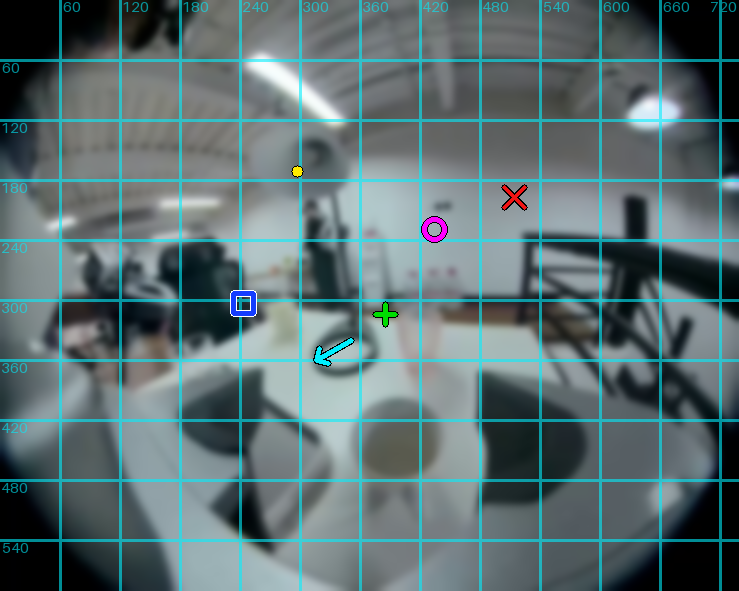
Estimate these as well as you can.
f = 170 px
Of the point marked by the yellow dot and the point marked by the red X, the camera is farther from the point marked by the red X.
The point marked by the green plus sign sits 7.5 feet from the camera.
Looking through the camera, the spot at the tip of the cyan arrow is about 1.1 feet away.
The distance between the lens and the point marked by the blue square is 2.7 feet.
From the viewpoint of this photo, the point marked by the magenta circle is 7.2 feet away.
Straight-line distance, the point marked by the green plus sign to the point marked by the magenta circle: 4.4 feet.
